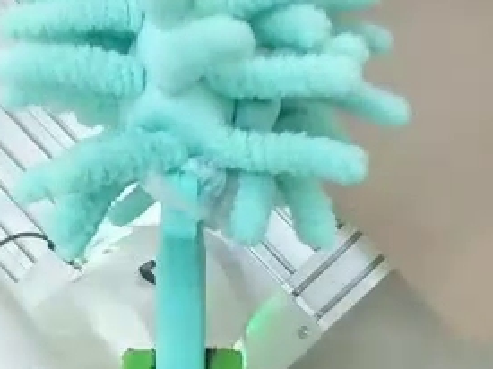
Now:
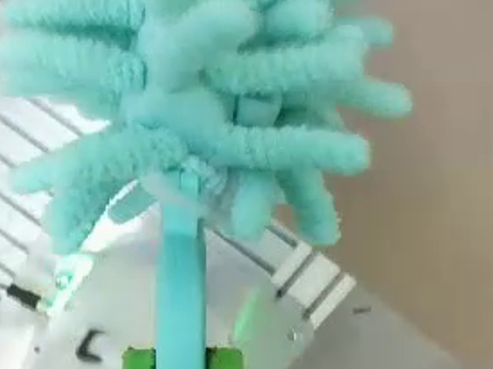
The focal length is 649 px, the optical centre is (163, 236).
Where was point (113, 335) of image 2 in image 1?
[147, 264]
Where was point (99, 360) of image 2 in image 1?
[133, 273]
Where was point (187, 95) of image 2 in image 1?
moved
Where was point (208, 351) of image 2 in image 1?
on the gripper
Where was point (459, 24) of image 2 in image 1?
[476, 33]
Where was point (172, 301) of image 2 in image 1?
moved
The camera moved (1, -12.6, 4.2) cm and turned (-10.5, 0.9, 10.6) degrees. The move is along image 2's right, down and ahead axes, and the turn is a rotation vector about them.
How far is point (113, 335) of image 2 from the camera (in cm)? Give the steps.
Same point in image 1: (147, 264)
Lens distortion: small
Corrected for the turn = (147, 264) rotated by (10.5, -0.9, -10.6) degrees = (131, 149)
Disparity in y = 149 - 335 = -186 px
Pixels from centre = 149 - 236 = -87 px
Depth = (focal length * move down - pixels from centre * move ahead) / disparity = (649 * (-12.6) - (-87) * 4.2) / (-186) = (-8177.4 - (-365.4)) / (-186) = -7812 / (-186) = 42.0 cm
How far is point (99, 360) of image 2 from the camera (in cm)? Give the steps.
Same point in image 1: (133, 273)
Lens distortion: small
Corrected for the turn = (133, 273) rotated by (10.5, -0.9, -10.6) degrees = (119, 160)
Disparity in y = 160 - 360 = -200 px
Pixels from centre = 160 - 236 = -76 px
Depth = (focal length * move down - pixels from centre * move ahead) / disparity = (649 * (-12.6) - (-76) * 4.2) / (-200) = (-8177.4 - (-319.2)) / (-200) = -7858.2 / (-200) = 39.3 cm
